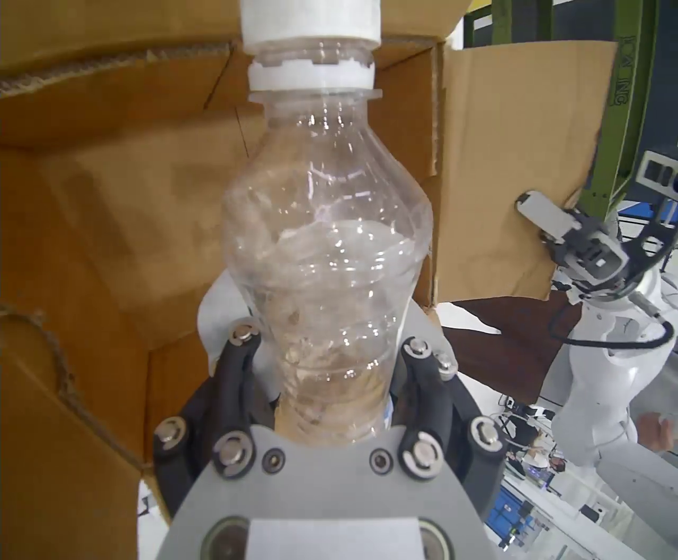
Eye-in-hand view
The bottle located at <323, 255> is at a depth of 65 millimeters.
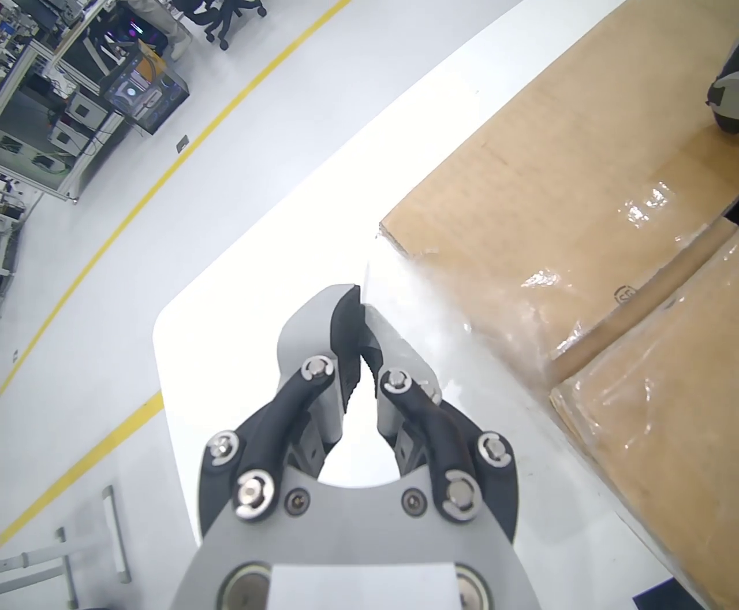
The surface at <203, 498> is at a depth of 61 millimeters.
